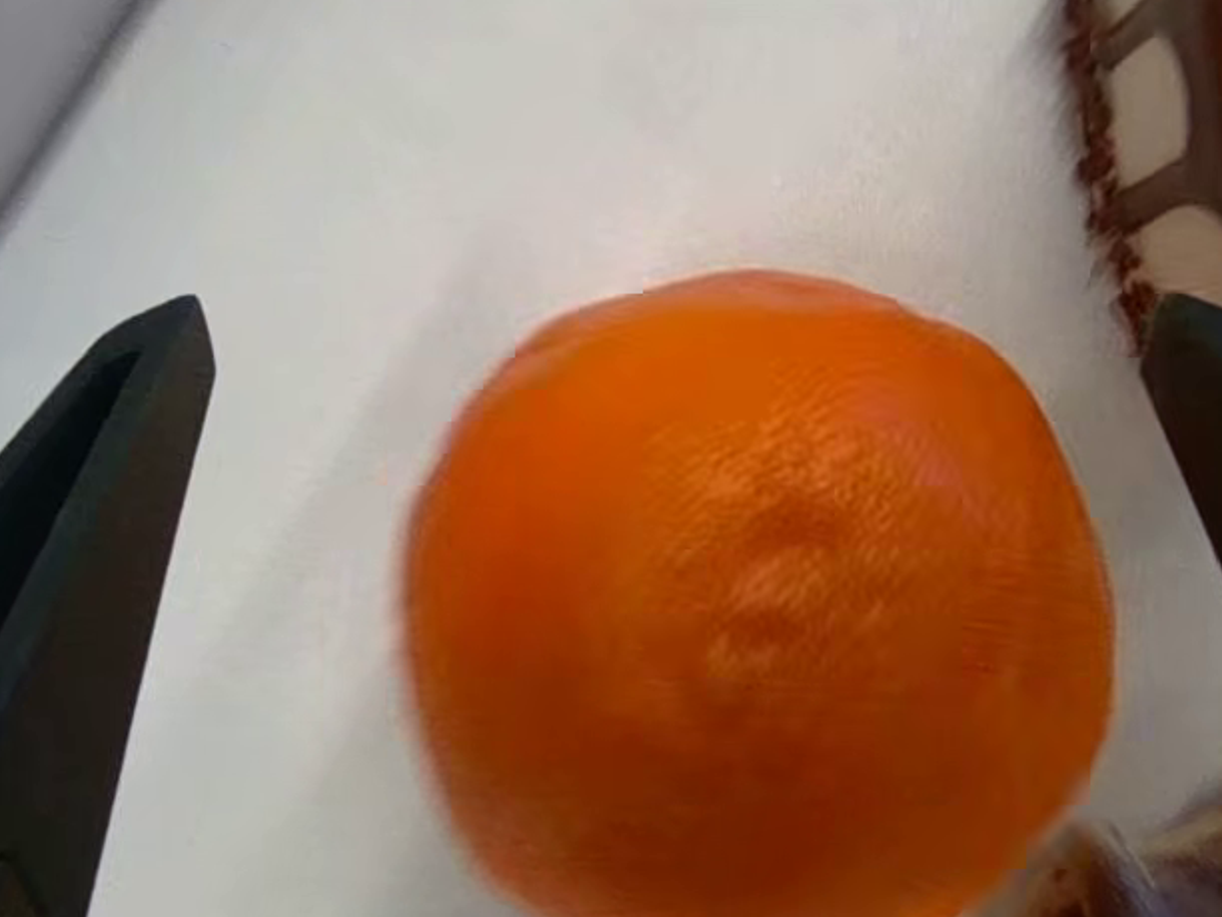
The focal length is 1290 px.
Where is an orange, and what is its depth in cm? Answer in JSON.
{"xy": [761, 600], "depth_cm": 10.9}
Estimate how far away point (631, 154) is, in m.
0.188
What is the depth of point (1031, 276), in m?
0.178
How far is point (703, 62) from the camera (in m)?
0.187
